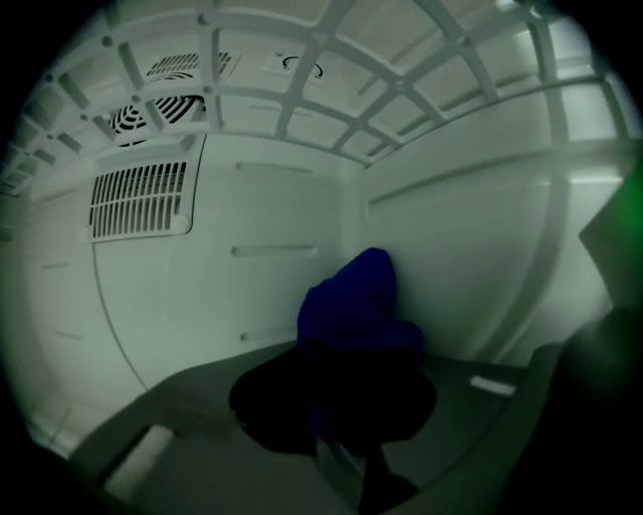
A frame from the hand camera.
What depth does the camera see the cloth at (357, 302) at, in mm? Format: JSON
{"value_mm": 98}
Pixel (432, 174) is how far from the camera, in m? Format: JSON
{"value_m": 0.064}
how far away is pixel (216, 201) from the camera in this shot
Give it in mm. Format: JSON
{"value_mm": 79}
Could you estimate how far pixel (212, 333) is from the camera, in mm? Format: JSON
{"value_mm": 80}
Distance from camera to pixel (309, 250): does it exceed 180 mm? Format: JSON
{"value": false}
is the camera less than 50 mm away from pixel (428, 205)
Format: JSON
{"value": false}
